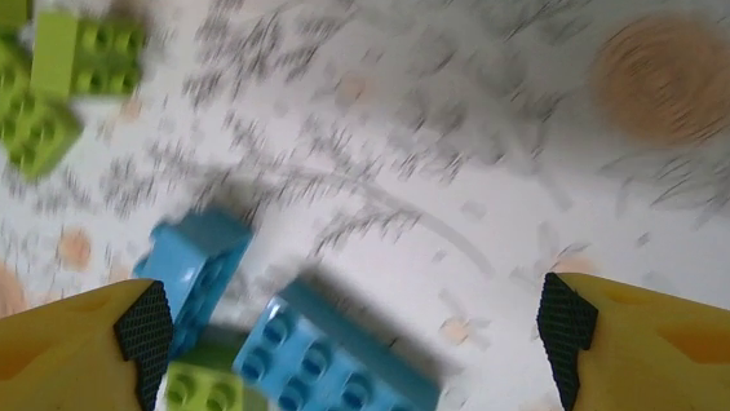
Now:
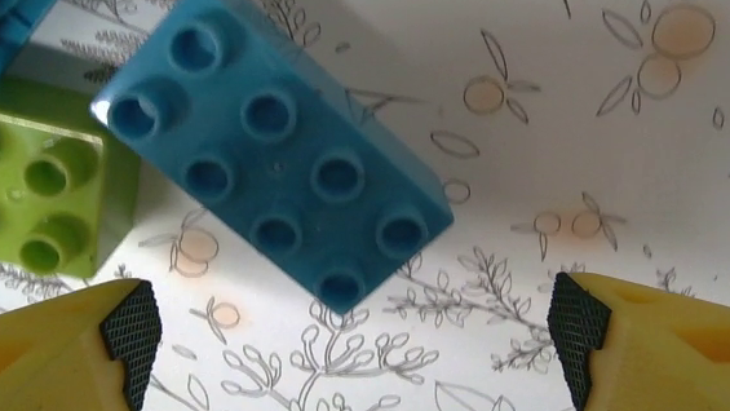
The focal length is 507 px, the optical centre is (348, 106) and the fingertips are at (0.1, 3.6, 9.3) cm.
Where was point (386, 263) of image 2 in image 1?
out of view
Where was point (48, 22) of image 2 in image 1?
[216, 312]
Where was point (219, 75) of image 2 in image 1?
[286, 344]
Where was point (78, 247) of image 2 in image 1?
out of view
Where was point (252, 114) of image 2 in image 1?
[304, 364]
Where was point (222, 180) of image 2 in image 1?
[294, 405]
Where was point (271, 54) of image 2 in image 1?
[311, 330]
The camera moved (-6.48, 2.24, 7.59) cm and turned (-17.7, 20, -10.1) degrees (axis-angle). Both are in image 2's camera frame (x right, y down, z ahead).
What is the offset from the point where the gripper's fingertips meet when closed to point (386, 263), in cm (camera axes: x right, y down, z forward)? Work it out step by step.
Match in image 1: out of view, so can't triangulate
Depth ≈ 9.4 cm
Right of the camera = (x - centre x) * depth / focal length = (386 - 348) * 9.4 / 507 = 0.7 cm
Down from the camera = (y - centre y) * depth / focal length = (263 - 106) * 9.4 / 507 = 2.9 cm
From the fingertips = (right, down, depth) - fingertips = (0.7, 2.9, 9.4) - (0.1, 3.6, 9.3) = (0.6, -0.7, 0.1) cm
Would the fingertips close on that exact spot? yes
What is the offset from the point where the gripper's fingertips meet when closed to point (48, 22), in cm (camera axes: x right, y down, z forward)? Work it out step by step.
Match in image 1: (216, 312)
Lens distortion: small
With the camera's turn undone = (216, 312) rotated by (17.7, -20, 10.1) degrees = (-9, 120)
Shift in y = 120 - 22 = 98 px
Pixels from centre = 120 - 106 = 14 px
Depth = (focal length * move down - pixels from centre * move ahead) / shift = (507 * 2.24 - 14 * 7.59) / 98 = (1135.68 - 106.26) / 98 = 1029.42 / 98 = 10.5 cm
Right of the camera = (x - centre x) * depth / focal length = (48 - 348) * 10.5 / 507 = -6.2 cm
Down from the camera = (y - centre y) * depth / focal length = (22 - 106) * 10.5 / 507 = -1.7 cm
From the fingertips = (right, down, depth) - fingertips = (-6.2, -1.7, 10.5) - (0.1, 3.6, 9.3) = (-6.3, -5.3, 1.2) cm
Would the fingertips close on that exact spot? no
